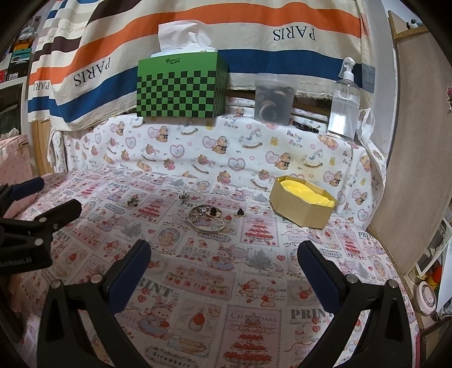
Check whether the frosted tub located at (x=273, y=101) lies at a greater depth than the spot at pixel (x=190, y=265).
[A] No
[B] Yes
[B]
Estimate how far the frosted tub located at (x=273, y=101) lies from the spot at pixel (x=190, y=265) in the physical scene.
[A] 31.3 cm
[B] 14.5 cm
[A]
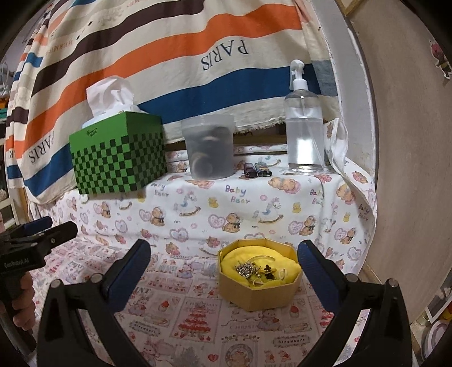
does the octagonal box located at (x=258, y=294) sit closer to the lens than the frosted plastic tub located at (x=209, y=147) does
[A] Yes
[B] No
[A]
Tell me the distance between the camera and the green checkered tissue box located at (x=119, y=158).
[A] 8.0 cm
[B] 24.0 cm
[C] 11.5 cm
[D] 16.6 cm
[B]
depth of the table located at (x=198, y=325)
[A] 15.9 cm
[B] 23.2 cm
[A]
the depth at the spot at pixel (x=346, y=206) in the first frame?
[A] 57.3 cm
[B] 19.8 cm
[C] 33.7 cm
[C]
